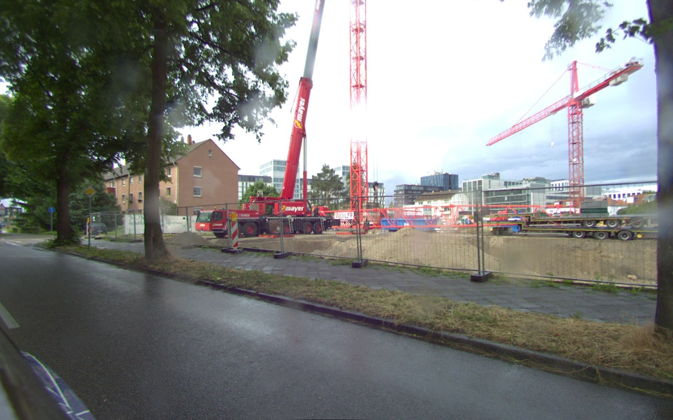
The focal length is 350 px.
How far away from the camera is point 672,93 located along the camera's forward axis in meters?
3.49

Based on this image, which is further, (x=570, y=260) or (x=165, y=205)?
(x=165, y=205)

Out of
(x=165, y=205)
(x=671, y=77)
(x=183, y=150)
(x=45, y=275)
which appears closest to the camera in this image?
(x=671, y=77)

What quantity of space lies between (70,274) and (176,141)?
13386mm

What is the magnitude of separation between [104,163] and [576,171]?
3451 inches

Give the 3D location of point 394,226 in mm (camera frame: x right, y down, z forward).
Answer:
(7982, 2210, 44263)

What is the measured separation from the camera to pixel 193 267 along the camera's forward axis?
10.1 metres

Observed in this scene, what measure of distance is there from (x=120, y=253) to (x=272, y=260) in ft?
25.8

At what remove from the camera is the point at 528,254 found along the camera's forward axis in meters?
27.4

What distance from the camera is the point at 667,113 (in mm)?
3516

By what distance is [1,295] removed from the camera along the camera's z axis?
6863 mm

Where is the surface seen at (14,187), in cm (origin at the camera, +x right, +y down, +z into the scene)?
(-3833, -249, 4230)

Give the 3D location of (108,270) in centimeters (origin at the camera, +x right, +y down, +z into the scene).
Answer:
(-702, 187, 1100)

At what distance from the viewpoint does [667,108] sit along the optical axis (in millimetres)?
3501

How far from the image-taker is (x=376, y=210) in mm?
44605

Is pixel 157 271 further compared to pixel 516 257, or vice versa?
pixel 516 257

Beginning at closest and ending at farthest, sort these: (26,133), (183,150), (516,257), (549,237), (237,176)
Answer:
1. (26,133)
2. (183,150)
3. (516,257)
4. (549,237)
5. (237,176)

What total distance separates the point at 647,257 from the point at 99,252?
32450 millimetres

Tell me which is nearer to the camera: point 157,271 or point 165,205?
point 157,271

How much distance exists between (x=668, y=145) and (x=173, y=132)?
2250cm

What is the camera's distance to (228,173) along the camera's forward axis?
52365mm

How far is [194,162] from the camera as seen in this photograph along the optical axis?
1904 inches

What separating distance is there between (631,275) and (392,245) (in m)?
15.8
